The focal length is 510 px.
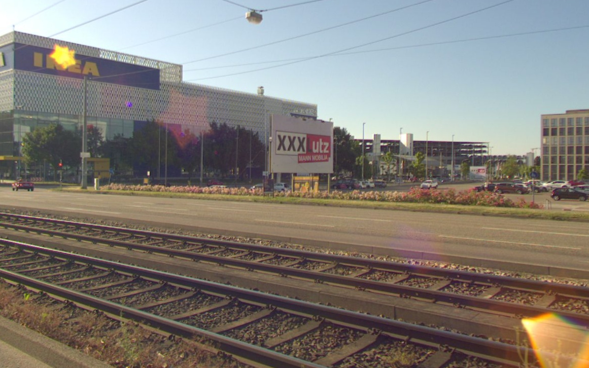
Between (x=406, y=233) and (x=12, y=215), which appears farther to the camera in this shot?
(x=12, y=215)

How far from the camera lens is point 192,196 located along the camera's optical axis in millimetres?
34449

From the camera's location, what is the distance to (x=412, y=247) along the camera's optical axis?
1098 centimetres

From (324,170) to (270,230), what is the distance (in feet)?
94.2

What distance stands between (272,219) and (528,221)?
9282 millimetres

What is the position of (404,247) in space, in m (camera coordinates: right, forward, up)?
(2.22, 10.85, -1.26)

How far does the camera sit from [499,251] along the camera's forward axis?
10.6 metres

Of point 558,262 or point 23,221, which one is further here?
point 23,221

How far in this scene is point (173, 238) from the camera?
38.5ft

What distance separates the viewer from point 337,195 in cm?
3348

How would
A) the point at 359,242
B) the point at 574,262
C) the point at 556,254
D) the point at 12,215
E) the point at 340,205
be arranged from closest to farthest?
the point at 574,262
the point at 556,254
the point at 359,242
the point at 12,215
the point at 340,205

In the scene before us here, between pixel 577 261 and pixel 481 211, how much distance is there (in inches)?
545

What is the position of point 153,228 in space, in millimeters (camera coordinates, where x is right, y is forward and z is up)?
(-3984, 14041, -1218)

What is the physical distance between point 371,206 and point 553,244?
14.5m

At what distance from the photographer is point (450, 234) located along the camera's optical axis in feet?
43.4

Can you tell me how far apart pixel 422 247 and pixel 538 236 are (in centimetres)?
417

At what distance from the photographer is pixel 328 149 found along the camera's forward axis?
140 feet

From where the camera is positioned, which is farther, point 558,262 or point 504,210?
point 504,210

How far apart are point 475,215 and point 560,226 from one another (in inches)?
203

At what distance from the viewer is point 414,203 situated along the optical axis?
29901 mm

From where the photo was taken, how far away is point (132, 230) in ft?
41.1

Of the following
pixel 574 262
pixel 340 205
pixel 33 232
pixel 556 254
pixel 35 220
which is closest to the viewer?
pixel 574 262

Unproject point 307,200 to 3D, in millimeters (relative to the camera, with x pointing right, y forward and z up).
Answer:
(691, 29140, -912)
